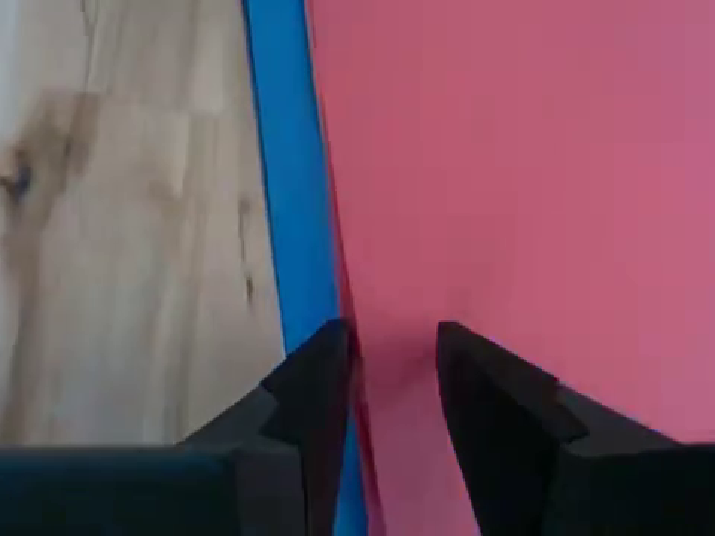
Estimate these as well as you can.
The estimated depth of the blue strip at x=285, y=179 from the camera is 112 mm.
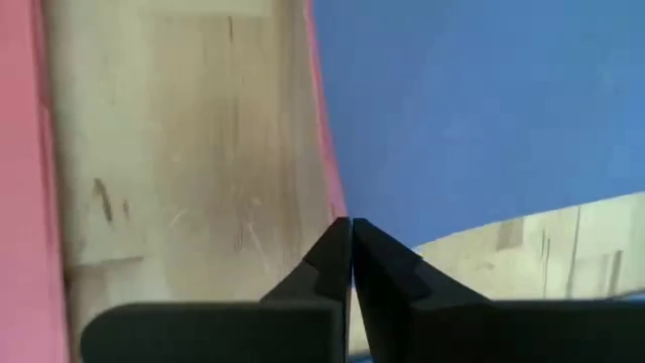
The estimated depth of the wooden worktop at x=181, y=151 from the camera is 117 mm.
